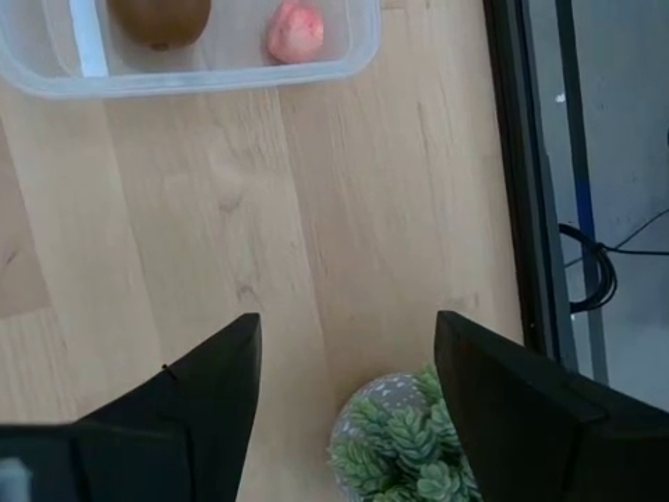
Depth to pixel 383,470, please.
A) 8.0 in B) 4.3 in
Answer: A
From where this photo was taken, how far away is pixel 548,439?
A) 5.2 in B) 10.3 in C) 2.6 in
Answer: C
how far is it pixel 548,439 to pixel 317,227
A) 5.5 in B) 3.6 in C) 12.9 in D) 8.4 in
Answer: D
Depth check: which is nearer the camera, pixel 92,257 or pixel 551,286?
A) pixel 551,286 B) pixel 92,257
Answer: B
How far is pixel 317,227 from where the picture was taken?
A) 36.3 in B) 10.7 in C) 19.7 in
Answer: B
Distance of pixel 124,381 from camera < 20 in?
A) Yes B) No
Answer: A
